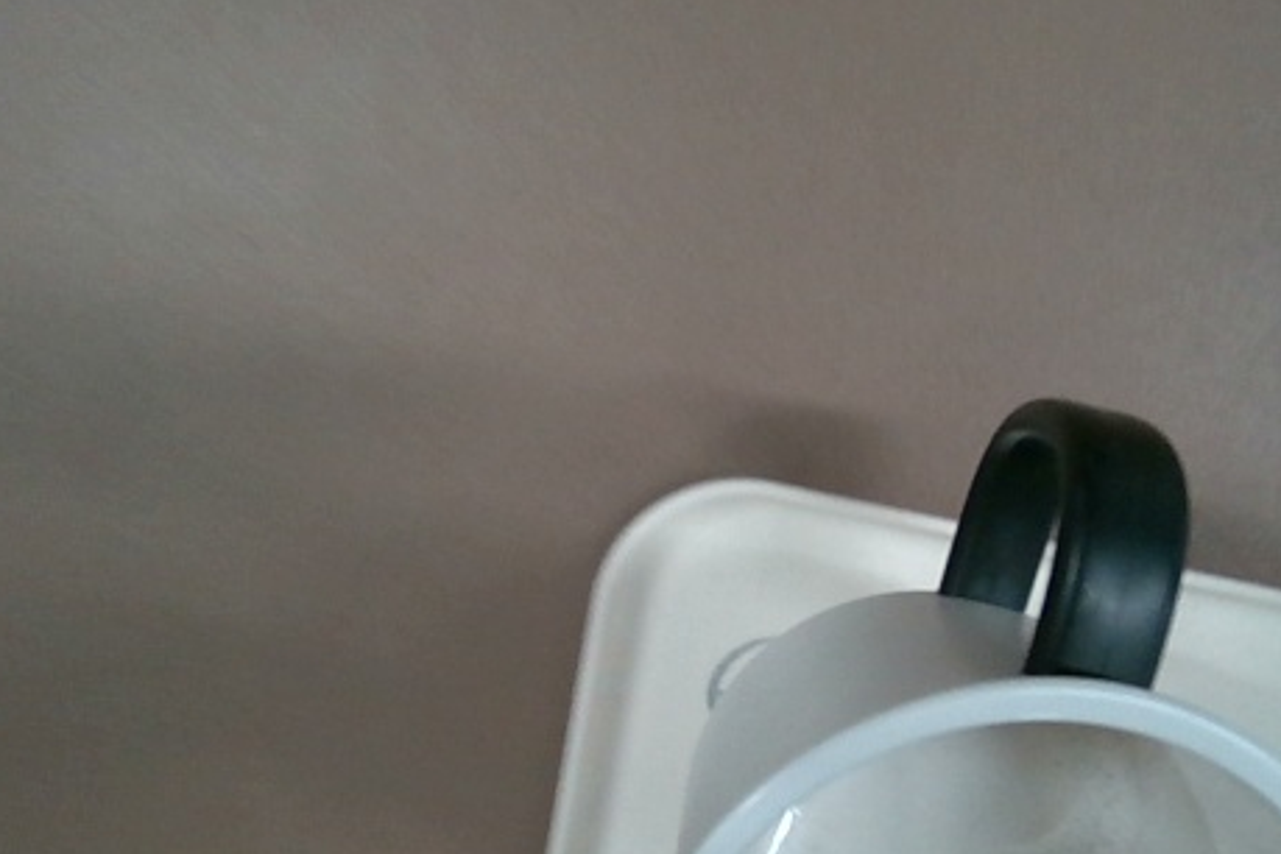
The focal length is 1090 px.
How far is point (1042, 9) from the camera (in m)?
0.230
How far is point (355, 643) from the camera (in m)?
0.265
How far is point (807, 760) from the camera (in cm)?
11.2
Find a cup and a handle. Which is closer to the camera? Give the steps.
Cup: pixel (980, 847), depth ~ 17.2 cm
Handle: pixel (1092, 473), depth ~ 11.5 cm
Comparison: 11.5 < 17.2
Closer to the camera: handle
